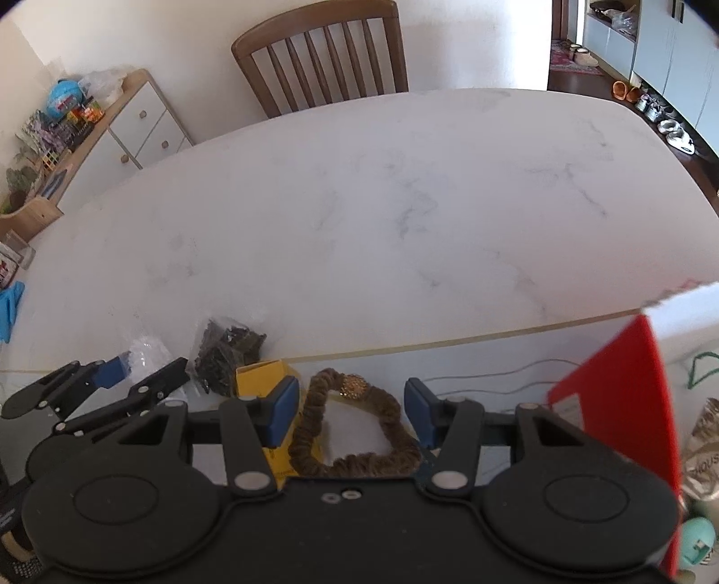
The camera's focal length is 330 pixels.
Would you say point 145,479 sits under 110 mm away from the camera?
yes
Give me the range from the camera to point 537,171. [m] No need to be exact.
Around 0.24 m.
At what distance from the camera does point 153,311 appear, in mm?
It's roughly 264 mm from the lens.
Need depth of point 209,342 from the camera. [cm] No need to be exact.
21 cm or so.
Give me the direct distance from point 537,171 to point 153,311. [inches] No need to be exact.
Close to 14 in.
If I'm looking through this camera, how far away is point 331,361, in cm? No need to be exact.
The depth is 21 cm.
